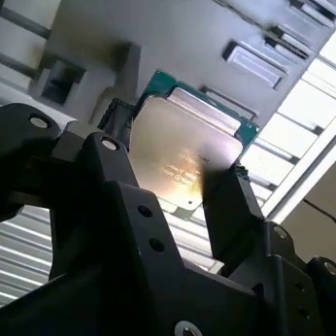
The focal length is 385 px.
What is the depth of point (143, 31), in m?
0.33
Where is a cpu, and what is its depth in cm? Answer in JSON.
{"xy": [183, 140], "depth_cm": 13.5}
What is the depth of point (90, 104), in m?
0.36
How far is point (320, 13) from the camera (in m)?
0.31
